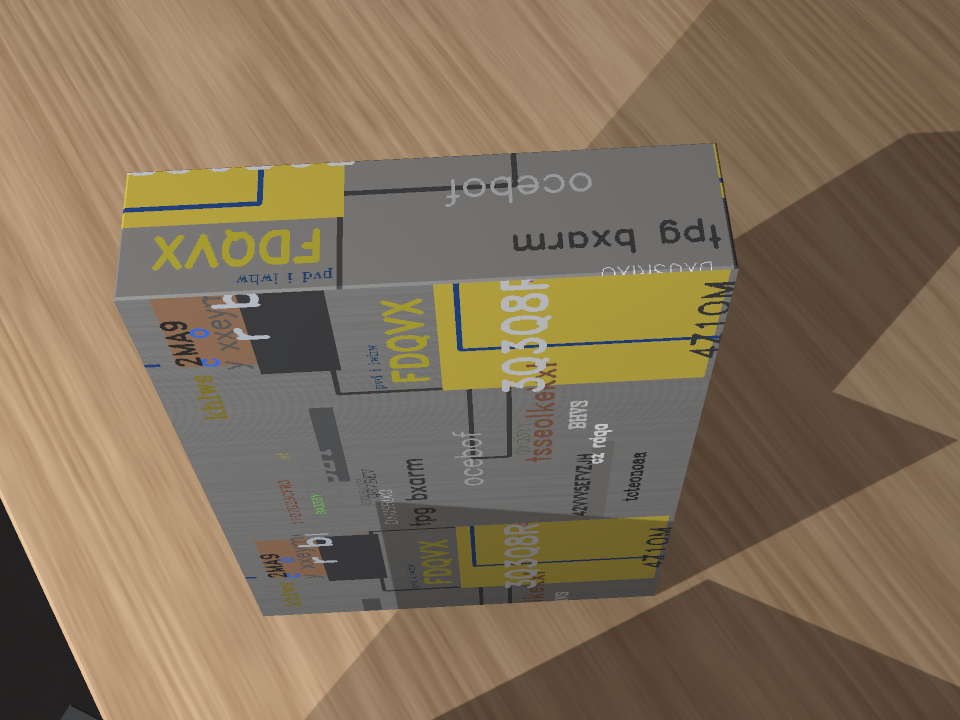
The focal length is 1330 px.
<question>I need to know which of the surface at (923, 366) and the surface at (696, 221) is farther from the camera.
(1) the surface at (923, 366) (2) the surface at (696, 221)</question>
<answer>(1) the surface at (923, 366)</answer>
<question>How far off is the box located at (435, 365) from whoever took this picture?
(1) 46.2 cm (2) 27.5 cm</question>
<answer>(1) 46.2 cm</answer>
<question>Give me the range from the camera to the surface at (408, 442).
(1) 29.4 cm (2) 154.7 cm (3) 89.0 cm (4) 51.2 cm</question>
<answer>(4) 51.2 cm</answer>
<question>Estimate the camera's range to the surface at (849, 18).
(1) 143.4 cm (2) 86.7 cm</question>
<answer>(2) 86.7 cm</answer>
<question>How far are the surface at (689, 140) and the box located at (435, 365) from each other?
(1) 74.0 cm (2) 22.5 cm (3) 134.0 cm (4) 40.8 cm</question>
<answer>(4) 40.8 cm</answer>
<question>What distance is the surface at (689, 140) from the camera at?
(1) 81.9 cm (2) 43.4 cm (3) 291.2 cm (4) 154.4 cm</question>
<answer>(1) 81.9 cm</answer>
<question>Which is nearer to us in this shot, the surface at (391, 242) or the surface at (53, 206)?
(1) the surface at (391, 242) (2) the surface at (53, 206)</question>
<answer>(1) the surface at (391, 242)</answer>
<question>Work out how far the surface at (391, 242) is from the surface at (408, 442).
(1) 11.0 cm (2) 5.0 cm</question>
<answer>(1) 11.0 cm</answer>
